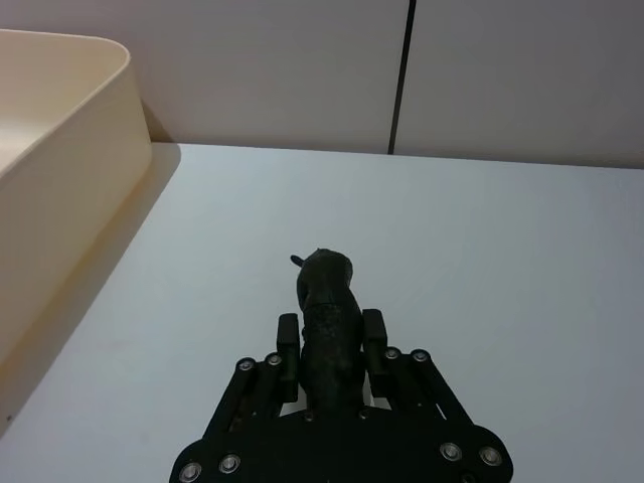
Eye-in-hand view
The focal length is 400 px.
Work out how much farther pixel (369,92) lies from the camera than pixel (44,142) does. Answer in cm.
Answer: 10.5 cm
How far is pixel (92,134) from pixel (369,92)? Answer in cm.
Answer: 18.0 cm
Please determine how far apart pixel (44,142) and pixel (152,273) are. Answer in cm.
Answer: 8.5 cm
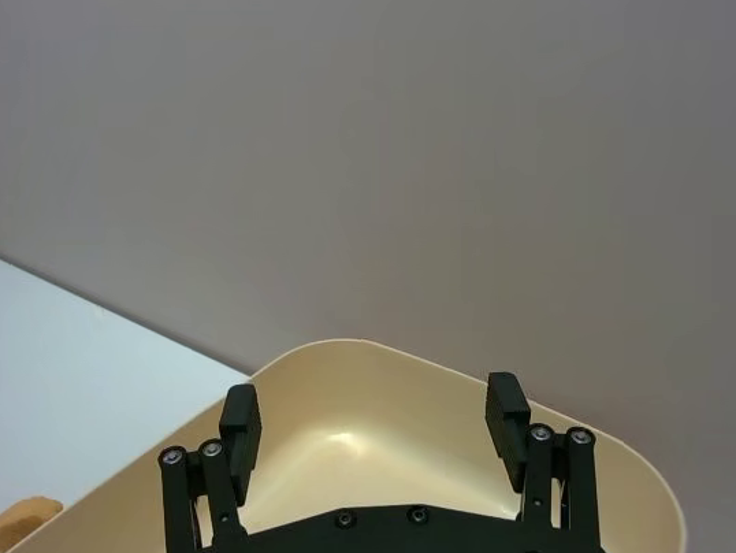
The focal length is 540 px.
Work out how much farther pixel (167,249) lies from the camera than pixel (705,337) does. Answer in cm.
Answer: 22.5 cm
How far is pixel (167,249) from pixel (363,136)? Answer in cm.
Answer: 24.6 cm
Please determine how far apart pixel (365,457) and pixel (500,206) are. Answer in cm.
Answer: 20.6 cm
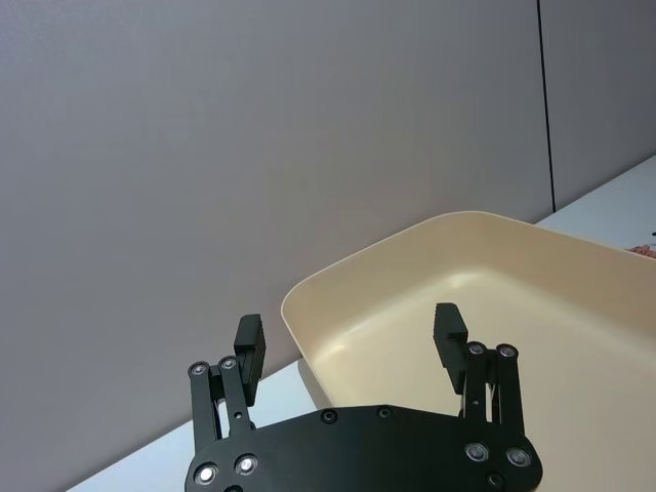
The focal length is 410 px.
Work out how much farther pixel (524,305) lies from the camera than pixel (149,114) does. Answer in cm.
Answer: 8.6 cm
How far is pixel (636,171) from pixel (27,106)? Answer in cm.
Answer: 73.6 cm
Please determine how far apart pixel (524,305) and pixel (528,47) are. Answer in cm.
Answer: 29.4 cm
